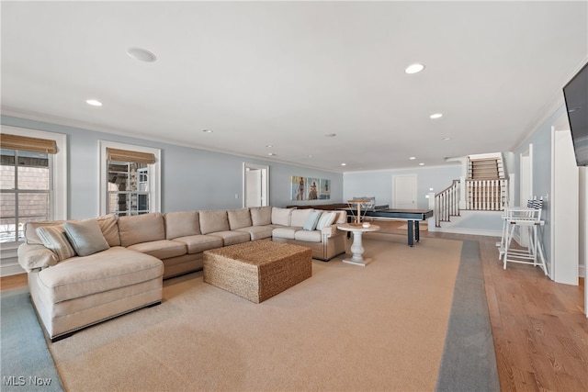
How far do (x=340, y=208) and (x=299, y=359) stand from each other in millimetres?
7747

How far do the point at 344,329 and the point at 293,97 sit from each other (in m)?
2.41

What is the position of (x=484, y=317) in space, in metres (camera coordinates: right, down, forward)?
(1.78, 1.13, 2.28)

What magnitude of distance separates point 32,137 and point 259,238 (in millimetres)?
3668

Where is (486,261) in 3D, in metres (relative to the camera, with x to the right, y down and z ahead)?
(3.29, 1.11, 4.17)

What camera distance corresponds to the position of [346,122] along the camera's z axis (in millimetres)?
3729

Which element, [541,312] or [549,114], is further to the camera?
[549,114]

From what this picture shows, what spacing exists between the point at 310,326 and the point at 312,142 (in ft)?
12.4

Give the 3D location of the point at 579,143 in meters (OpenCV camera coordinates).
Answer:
(2.46, -0.45, 2.11)

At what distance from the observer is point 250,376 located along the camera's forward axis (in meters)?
1.56

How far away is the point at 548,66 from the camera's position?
2.10m

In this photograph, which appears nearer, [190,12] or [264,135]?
[190,12]

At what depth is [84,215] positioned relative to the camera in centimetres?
392

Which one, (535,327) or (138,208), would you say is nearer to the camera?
(535,327)

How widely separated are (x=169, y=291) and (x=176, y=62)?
8.22 feet

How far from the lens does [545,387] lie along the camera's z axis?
146cm

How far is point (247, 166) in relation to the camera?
6660 millimetres

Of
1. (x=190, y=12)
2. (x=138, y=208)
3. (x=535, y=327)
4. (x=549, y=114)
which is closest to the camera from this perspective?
(x=190, y=12)

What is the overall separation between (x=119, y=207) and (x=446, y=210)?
8.49 meters

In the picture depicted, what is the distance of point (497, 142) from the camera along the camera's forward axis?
5.11 meters

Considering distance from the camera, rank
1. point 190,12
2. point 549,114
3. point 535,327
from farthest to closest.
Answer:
point 549,114 > point 535,327 > point 190,12

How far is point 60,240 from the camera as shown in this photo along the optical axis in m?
2.62

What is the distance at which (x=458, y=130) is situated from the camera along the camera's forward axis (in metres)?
4.18
